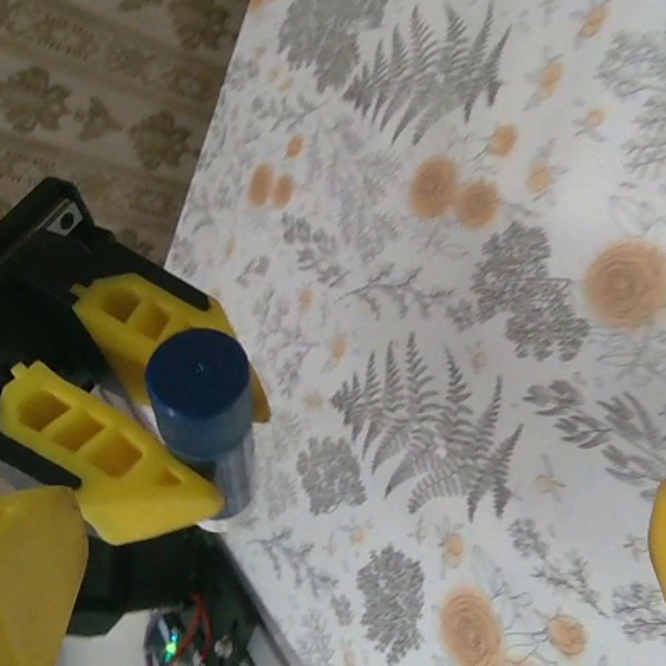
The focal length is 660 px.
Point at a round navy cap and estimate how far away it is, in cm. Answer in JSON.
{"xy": [199, 368], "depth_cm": 15.8}
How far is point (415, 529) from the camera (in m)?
0.375
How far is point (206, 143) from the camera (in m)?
0.687
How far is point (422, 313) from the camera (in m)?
0.402
